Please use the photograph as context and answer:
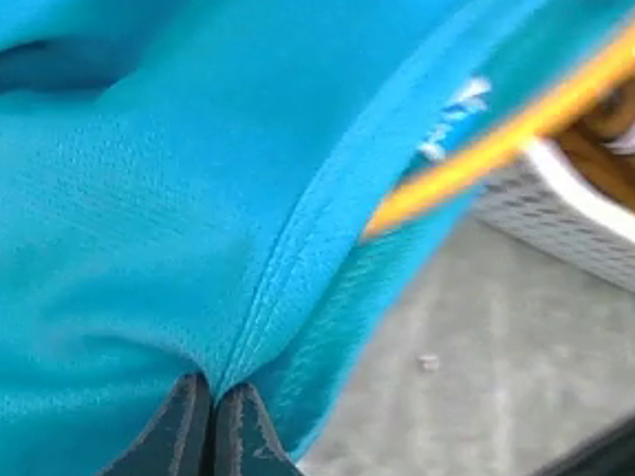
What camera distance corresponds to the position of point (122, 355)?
166 mm

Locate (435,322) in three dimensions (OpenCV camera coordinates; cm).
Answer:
(5.5, 4.1, 41.2)

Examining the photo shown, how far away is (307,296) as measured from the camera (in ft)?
0.501

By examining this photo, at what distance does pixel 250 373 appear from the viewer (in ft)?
0.481

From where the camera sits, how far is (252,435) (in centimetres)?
11.2

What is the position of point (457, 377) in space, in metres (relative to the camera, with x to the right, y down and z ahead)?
(0.066, 0.067, 0.413)

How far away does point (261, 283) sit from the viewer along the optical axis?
0.151 meters

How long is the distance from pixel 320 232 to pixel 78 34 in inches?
5.48

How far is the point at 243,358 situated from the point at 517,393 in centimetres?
31.1

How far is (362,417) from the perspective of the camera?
1.243 feet

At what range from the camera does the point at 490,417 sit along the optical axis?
419mm

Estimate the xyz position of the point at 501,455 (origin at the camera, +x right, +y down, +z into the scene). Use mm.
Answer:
(88, 105, 417)

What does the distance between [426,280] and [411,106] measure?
10.07 inches

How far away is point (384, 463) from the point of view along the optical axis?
0.380m

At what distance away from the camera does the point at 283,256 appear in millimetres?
153
